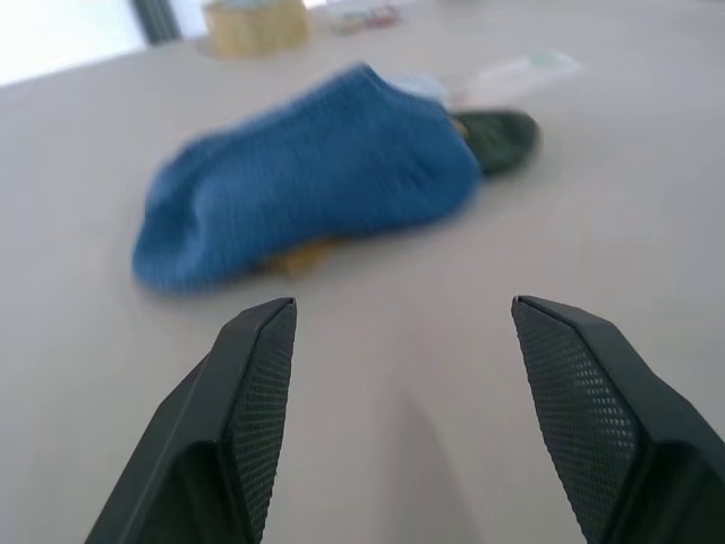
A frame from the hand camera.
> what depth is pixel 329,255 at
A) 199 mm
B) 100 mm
A
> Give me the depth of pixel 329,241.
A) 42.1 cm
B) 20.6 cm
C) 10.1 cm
B
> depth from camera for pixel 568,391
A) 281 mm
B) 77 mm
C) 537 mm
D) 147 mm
B
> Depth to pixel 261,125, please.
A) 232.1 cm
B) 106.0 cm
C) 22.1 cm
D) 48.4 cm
C
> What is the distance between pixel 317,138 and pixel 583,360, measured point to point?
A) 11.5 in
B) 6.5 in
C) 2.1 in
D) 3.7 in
B
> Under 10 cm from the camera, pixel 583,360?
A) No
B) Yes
B
